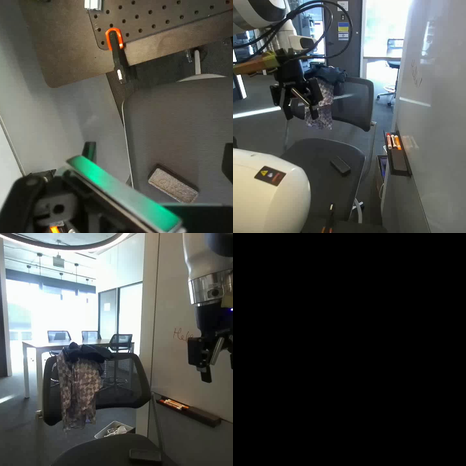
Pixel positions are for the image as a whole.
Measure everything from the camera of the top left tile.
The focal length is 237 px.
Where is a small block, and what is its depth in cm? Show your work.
Position in the image: (174, 185)
Edges: (150, 171), (196, 198)
Span in pixels = sqrt((196 - 150)^2 + (198 - 171)^2) = 53 px
Real span: about 13.3 cm
Depth = focal length * real span / span in pixels = 237 * 13.3 / 53 = 59.5 cm
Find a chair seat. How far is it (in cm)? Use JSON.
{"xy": [218, 123], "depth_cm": 56.9}
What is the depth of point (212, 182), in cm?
61.5
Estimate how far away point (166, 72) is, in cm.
119.5
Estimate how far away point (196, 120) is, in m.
0.580
